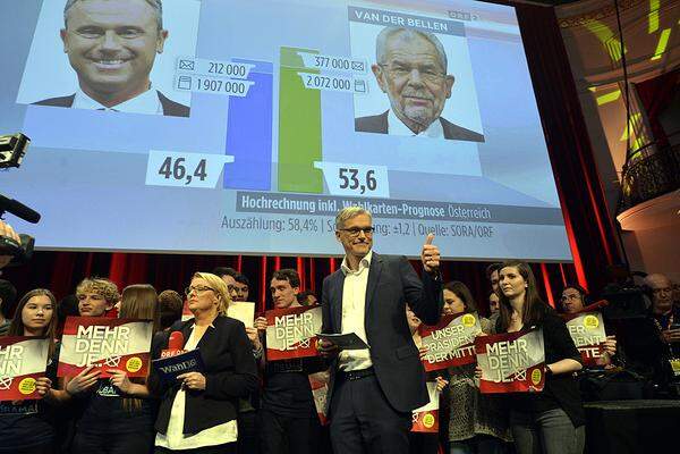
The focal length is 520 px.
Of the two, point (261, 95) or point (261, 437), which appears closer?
point (261, 437)

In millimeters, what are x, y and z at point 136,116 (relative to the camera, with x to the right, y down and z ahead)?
(-1566, -851, 4020)

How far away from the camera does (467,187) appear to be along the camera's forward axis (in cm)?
451

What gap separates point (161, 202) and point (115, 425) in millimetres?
1860

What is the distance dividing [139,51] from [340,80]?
167 cm

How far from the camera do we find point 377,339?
205 cm

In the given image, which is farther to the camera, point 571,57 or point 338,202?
point 571,57

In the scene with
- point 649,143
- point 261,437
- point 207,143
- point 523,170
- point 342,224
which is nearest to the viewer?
point 342,224

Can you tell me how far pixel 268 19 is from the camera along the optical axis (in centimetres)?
471

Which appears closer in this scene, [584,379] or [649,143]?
[584,379]

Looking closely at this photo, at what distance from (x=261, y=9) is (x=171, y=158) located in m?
1.74

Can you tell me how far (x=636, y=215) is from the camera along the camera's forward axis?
872 cm

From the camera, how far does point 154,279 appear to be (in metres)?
5.45

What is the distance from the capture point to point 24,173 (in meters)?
3.71

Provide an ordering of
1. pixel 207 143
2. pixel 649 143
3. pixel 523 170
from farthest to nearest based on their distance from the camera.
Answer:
pixel 649 143
pixel 523 170
pixel 207 143

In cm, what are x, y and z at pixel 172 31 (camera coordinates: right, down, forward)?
(-141, -164, 439)

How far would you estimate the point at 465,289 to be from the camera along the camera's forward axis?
3365 mm

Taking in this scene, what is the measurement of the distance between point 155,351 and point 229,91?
2.45m

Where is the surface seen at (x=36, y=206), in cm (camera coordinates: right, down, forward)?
(-211, -15, 364)

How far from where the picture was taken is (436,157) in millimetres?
4547

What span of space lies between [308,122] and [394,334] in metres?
2.68

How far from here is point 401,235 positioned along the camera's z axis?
4.18 m

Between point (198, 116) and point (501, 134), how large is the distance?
2.74 meters
